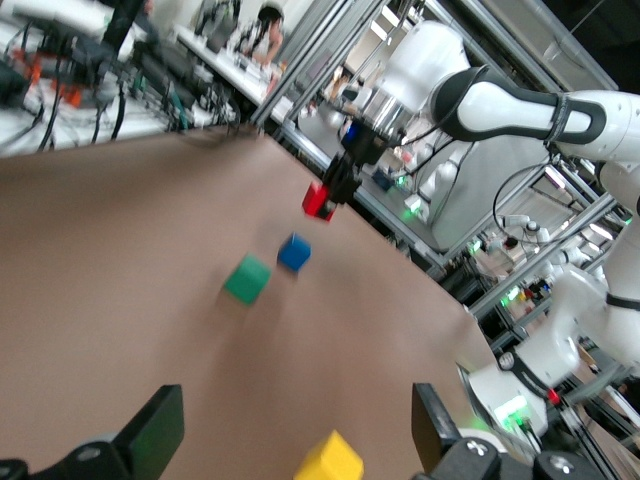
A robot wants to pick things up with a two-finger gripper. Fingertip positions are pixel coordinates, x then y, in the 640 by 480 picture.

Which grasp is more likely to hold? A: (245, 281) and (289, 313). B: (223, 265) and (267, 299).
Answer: B

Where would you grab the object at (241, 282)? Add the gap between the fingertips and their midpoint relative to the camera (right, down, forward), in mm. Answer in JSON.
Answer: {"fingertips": [[224, 268], [265, 290]], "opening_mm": 76, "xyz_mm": [-120, 55, 599]}

